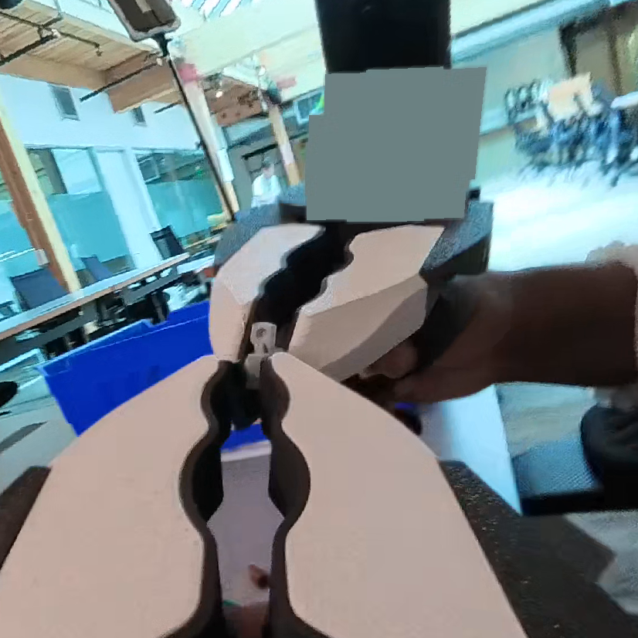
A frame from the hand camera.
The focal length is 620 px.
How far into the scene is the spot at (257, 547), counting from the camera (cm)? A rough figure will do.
That's 32 cm.
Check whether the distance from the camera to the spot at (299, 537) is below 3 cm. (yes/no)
no
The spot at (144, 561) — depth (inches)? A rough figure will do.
Somewhere near 3 in.
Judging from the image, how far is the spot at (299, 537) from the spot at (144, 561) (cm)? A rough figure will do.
Roughly 2 cm in a straight line.
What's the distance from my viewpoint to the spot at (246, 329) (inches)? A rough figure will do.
Estimated at 6 in.
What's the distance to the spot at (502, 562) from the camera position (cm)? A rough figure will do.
It's roughly 8 cm from the lens.
